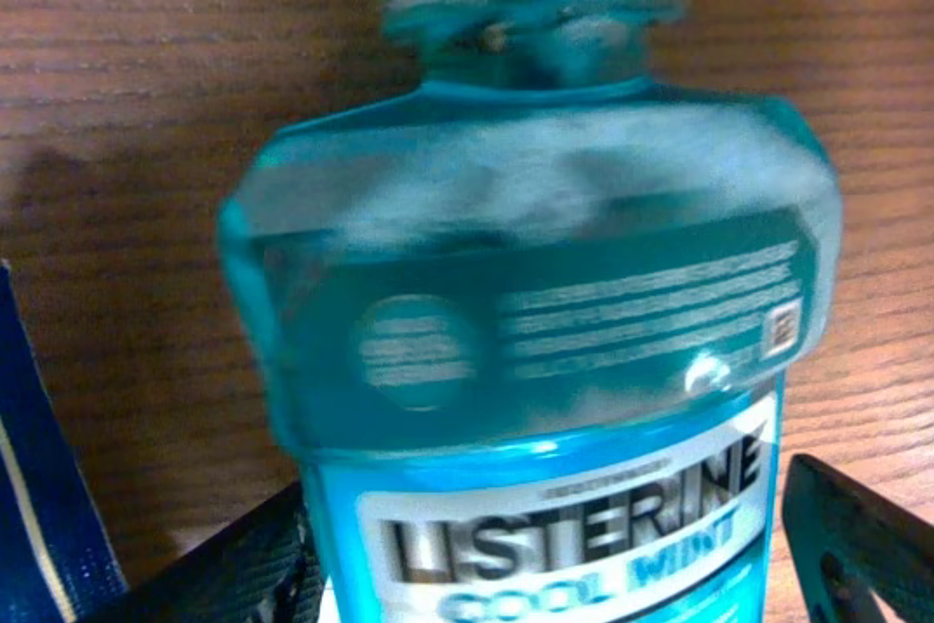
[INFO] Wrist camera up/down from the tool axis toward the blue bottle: up
